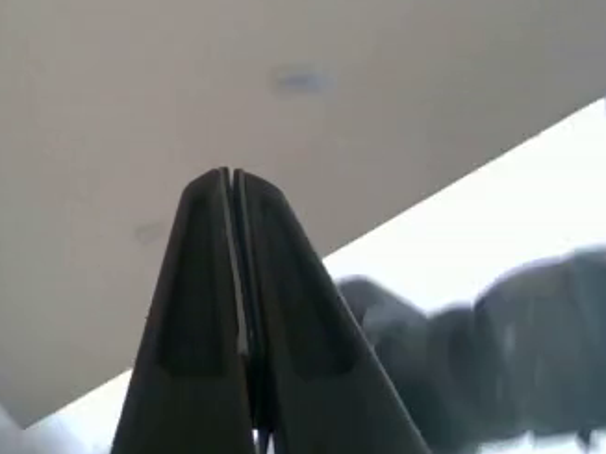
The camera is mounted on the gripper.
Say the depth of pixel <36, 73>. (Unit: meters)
0.396
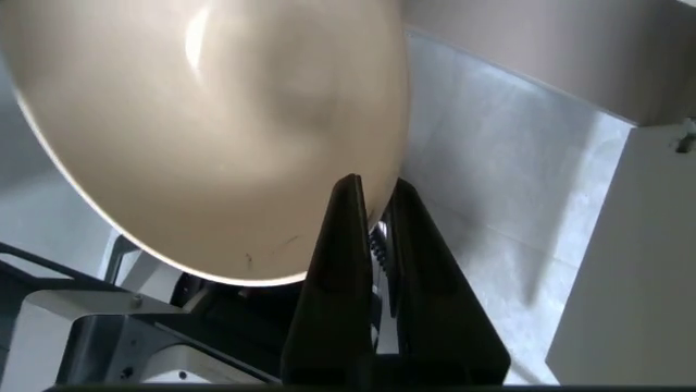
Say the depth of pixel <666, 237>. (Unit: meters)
0.417
